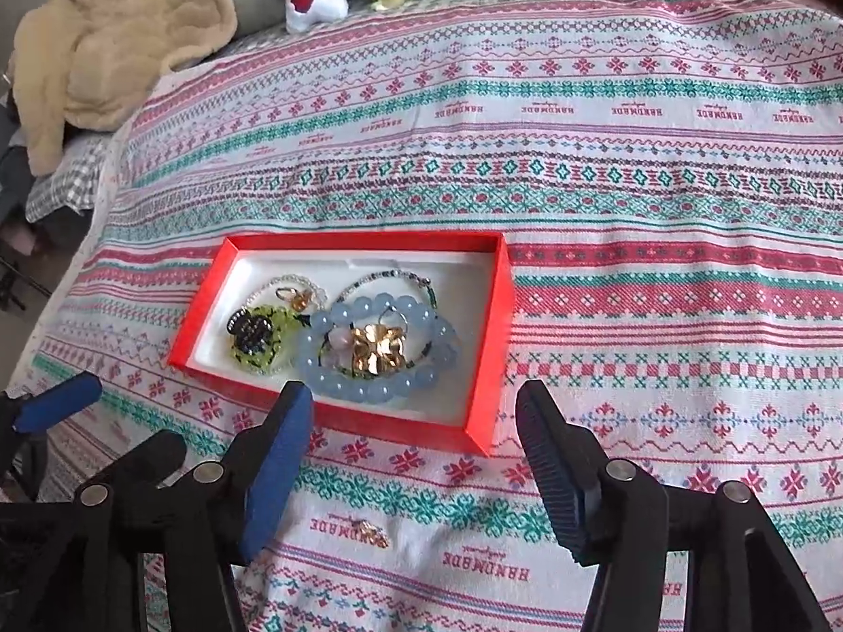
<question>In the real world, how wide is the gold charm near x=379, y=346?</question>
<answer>About 2.4 cm.</answer>
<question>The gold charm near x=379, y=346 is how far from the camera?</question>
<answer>About 19.7 cm.</answer>
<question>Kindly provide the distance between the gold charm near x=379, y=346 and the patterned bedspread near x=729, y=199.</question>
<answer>About 23.8 cm.</answer>
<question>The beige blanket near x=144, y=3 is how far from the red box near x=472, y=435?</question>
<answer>About 104.6 cm.</answer>
